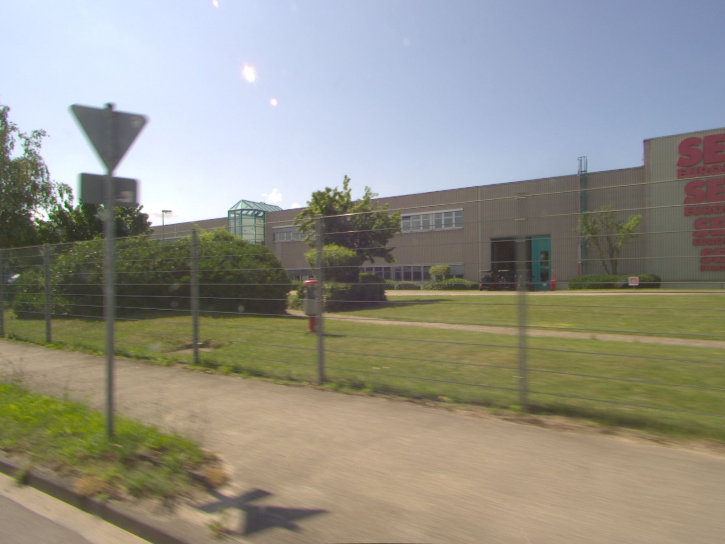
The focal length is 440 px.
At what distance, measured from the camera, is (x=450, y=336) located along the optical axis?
8.50 meters

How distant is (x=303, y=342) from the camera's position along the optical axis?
8.92m

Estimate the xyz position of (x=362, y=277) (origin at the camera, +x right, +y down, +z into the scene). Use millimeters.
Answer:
(3, 246, 21834)

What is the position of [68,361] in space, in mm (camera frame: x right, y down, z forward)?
(-5041, 1489, 7799)

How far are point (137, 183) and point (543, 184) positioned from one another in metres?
43.0

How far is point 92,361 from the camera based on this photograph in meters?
7.79

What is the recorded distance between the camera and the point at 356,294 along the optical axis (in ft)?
56.3

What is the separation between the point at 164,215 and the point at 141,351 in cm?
4066

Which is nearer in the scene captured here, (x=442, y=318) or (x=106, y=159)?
(x=106, y=159)

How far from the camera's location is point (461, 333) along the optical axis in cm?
926

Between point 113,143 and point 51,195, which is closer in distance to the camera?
point 113,143

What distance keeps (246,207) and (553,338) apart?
183 feet

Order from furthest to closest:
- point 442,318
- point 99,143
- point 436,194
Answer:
point 436,194
point 442,318
point 99,143

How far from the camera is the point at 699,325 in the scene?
33.2 feet

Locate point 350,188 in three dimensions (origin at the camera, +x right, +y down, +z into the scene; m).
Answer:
(-0.52, -3.80, 21.18)

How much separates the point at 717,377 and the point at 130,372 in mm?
7738

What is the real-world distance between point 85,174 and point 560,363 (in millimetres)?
5483

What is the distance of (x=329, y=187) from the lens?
20033 millimetres

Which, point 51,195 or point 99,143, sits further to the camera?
point 51,195

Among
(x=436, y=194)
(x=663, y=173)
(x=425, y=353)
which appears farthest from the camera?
(x=436, y=194)

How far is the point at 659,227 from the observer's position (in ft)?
120

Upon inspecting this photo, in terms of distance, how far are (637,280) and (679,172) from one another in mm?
10743

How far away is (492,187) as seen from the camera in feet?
146
